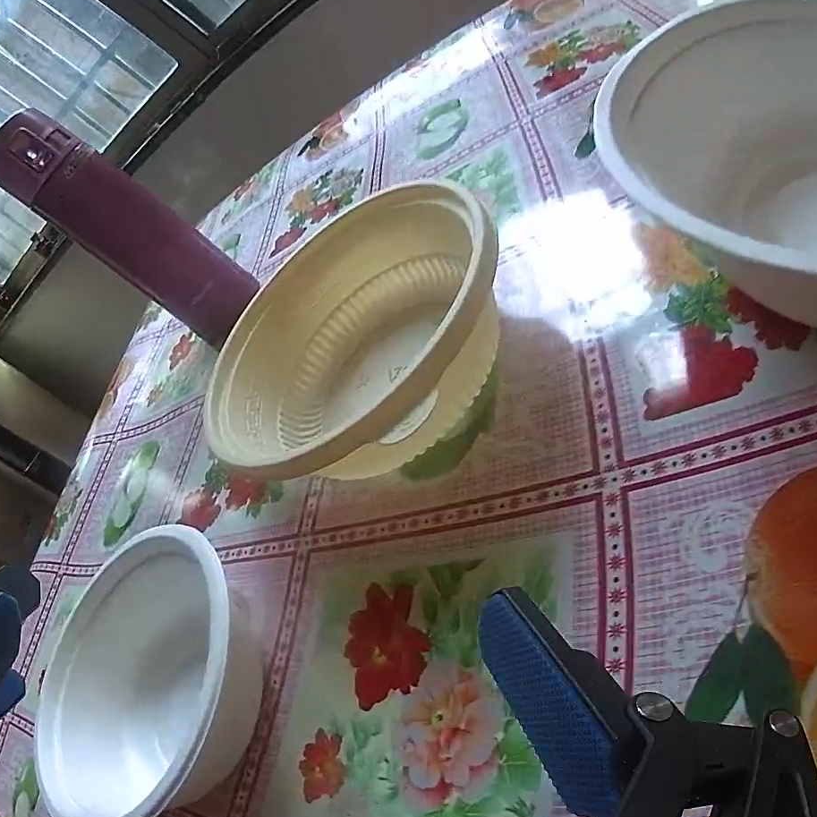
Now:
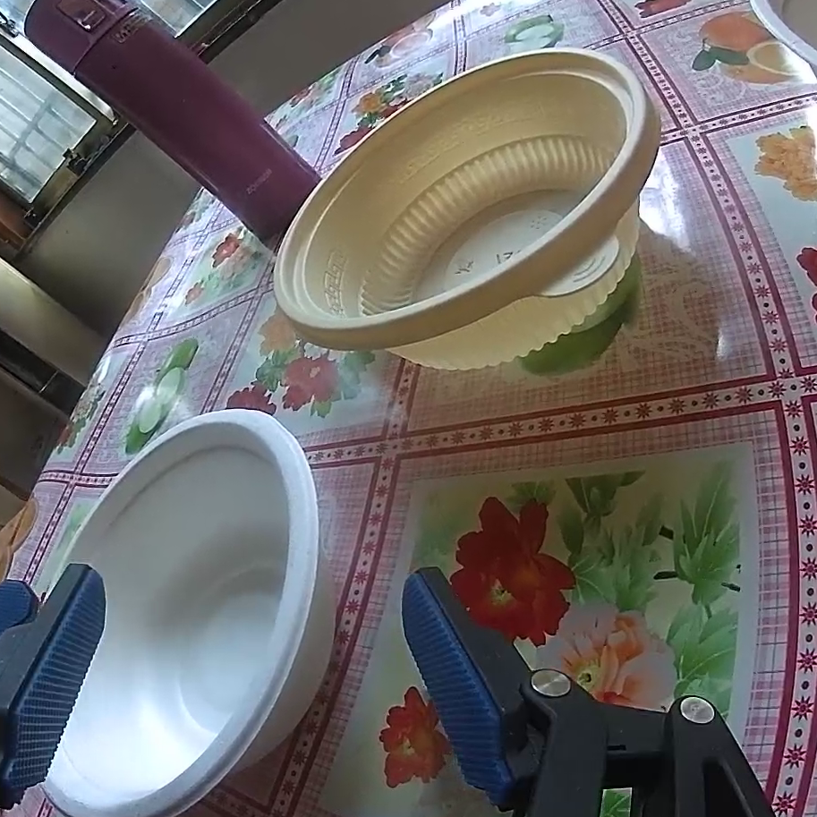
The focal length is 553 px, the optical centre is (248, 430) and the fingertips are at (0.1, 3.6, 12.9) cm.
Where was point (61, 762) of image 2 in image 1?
[62, 796]
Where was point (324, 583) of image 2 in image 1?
[247, 655]
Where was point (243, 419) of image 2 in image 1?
[180, 533]
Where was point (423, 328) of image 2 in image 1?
[314, 462]
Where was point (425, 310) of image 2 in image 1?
[316, 446]
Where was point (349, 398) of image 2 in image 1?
[275, 501]
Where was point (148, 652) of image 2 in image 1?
[127, 715]
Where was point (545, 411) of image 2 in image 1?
[414, 511]
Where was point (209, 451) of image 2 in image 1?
[159, 556]
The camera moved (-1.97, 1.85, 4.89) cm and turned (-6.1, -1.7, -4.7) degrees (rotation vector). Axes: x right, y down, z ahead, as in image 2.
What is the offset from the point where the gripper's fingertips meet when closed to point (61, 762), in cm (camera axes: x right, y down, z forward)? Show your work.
Same point in image 1: (62, 796)
Lens distortion: too large to triangulate
Depth by eye ≈ 13.8 cm
Right of the camera ≈ -5.7 cm
Down from the camera ≈ 10.0 cm
Offset = (right, down, depth) - fingertips = (-5.7, 10.0, 13.8) - (0.1, 3.6, 12.9) = (-5.8, 6.4, 0.9) cm
Between the fingers? no
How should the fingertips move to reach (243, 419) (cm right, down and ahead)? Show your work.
Same point in image 1: (180, 533)
Lens distortion: small
With the camera's turn undone = (180, 533) rotated by (6.1, 1.7, 4.7) degrees = (192, 468)
Disparity in x = 192 - 243 = -51 px
Pixels from centre = 192 - 248 = -56 px
Depth = (focal length · move right - pixels from centre · move ahead) / disparity = (553 · (-1.97) - (-56) · 4.89) / (-51) = (-1089.41 - (-273.84)) / (-51) = -815.57 / (-51) = 16.0 cm
Right of the camera = (x - centre x) · depth / focal length = (243 - 248) · 16.0 / 553 = -0.1 cm
Down from the camera = (y - centre y) · depth / focal length = (419 - 430) · 16.0 / 553 = -0.3 cm
Offset = (right, down, depth) - fingertips = (-0.1, -0.3, 16.0) - (0.1, 3.6, 12.9) = (-0.2, -3.9, 3.1) cm
Between the fingers? no
